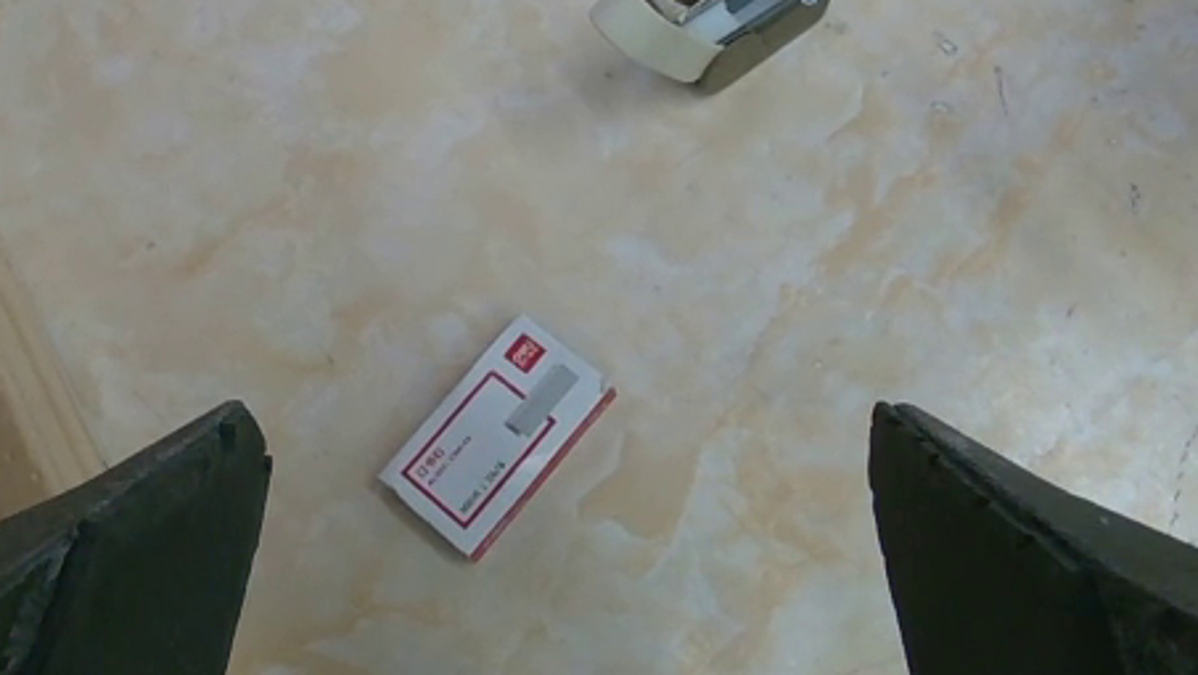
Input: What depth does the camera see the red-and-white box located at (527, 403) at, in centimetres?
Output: 31.8 cm or so.
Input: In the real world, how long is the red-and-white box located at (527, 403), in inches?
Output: 2.6 in or so.
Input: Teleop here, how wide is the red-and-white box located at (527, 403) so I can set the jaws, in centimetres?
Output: About 3.9 cm.
